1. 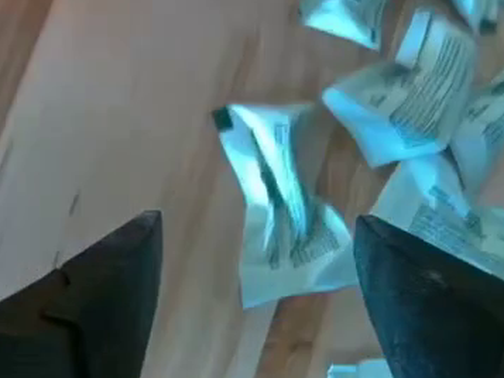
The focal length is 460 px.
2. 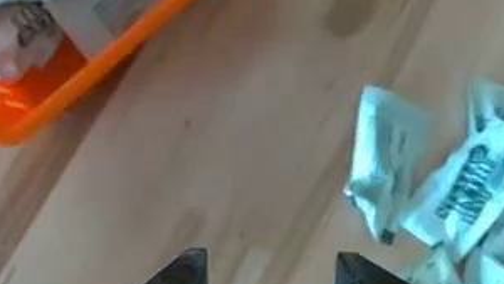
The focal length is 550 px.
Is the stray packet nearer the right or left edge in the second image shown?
right
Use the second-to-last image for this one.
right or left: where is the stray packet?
right
